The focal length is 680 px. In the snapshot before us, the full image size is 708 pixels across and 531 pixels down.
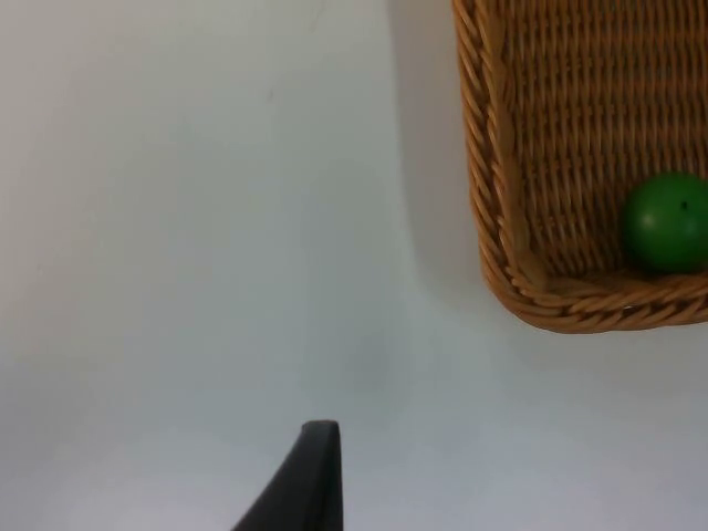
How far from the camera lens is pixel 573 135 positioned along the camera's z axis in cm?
33.2

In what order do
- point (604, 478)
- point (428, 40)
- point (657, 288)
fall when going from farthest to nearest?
1. point (428, 40)
2. point (604, 478)
3. point (657, 288)

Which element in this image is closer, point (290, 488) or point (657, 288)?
point (290, 488)

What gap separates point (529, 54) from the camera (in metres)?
0.339

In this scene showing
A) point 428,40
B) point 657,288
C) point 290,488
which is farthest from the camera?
point 428,40

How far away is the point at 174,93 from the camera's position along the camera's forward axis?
0.343 m

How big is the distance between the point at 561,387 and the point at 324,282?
12.2 cm

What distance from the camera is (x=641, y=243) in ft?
0.971

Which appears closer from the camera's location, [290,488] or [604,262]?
[290,488]

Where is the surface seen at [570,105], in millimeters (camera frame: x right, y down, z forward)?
(104, -84, 334)

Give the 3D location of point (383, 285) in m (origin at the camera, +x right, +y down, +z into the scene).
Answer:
(0.012, 0.004, 0.328)

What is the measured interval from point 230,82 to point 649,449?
0.268 meters

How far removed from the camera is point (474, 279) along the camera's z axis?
0.329 meters

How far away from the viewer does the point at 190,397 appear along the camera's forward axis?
1.044 ft

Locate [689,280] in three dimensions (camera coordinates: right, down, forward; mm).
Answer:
(134, 1, 276)

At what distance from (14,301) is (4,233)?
0.034m

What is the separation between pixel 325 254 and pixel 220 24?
0.131m

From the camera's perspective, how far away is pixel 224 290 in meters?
0.327

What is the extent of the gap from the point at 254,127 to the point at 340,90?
47 mm

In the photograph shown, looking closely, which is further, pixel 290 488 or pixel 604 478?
pixel 604 478

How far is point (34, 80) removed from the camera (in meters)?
0.343

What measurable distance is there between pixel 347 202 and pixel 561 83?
4.74 inches

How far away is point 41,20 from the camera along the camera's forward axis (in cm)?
34.8
